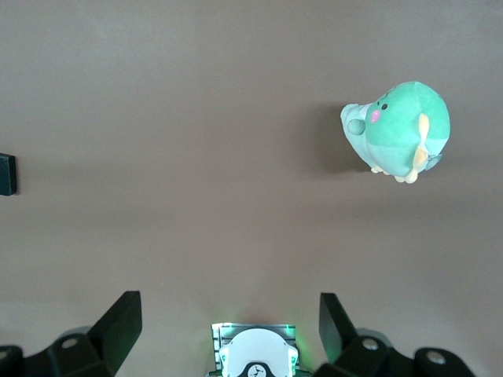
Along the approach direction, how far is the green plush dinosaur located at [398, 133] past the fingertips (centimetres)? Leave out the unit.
22.8
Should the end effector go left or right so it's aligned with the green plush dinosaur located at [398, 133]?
right
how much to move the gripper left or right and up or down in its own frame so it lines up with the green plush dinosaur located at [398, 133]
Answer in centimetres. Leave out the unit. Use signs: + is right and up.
19.6, 10.5
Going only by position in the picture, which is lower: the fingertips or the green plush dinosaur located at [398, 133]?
the fingertips
